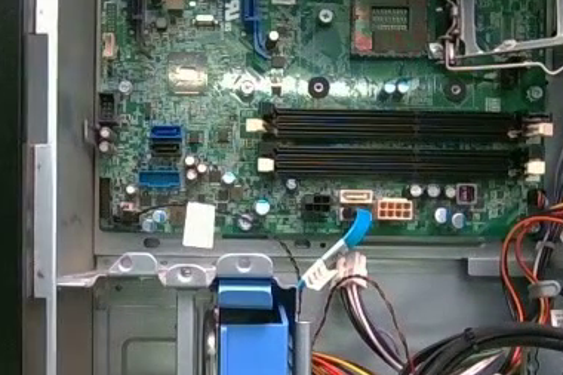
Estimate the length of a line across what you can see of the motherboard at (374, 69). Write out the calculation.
Physical span ≈ 24.3 cm
Edges: (100, 69), (541, 69)
Span in pixels = 541 − 100 = 441 px
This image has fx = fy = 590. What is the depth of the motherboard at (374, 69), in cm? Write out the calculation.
Depth = focal length × physical span / span in pixels = 590 × 24.3 / 441 = 32.5 cm
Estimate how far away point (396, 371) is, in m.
0.304
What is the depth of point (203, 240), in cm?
26.9
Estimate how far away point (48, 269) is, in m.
0.172
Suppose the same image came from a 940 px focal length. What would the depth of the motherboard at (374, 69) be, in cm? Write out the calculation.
Depth = focal length × physical span / span in pixels = 940 × 24.3 / 441 = 51.8 cm
